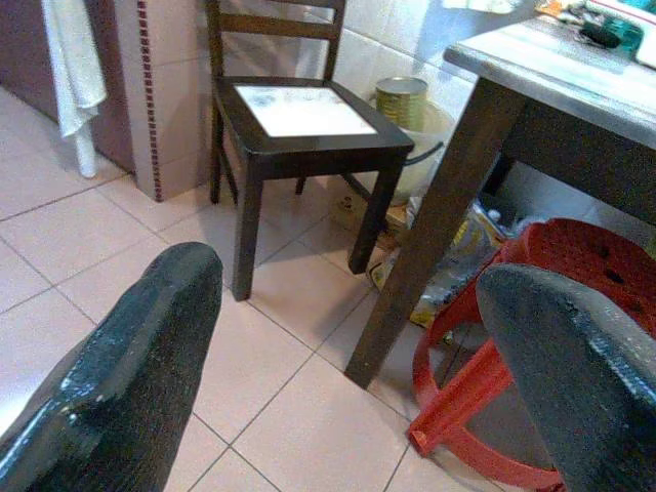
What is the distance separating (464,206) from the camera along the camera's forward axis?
1.871ft

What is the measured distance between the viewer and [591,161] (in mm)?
460

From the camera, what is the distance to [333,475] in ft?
2.567

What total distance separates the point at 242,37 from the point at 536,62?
87.0 centimetres

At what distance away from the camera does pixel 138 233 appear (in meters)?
1.081

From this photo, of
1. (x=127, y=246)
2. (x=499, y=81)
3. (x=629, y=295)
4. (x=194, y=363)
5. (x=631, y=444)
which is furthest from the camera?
(x=127, y=246)

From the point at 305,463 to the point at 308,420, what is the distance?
0.267 feet

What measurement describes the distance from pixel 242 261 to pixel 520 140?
0.626 metres

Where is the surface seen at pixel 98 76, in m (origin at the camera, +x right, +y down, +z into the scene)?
(-0.568, -0.407, 1.012)

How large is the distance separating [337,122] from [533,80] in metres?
0.539

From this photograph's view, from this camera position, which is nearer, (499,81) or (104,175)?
(499,81)

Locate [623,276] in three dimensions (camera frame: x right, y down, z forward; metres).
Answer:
(0.447, 0.050, 0.640)

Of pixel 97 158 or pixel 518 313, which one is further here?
pixel 97 158

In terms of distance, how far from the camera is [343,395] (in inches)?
35.40

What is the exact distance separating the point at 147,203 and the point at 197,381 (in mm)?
1191

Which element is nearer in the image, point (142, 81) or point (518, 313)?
point (518, 313)

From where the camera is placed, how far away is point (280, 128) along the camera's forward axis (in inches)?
33.55

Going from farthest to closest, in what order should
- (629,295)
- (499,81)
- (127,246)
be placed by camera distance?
(127,246) → (629,295) → (499,81)

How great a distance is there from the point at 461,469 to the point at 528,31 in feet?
2.621

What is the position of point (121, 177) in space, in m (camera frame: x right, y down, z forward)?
(-0.615, -0.192, 1.214)

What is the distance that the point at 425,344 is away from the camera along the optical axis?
0.875m

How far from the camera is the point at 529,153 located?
1.626ft

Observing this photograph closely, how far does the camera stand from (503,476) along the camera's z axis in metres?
0.737
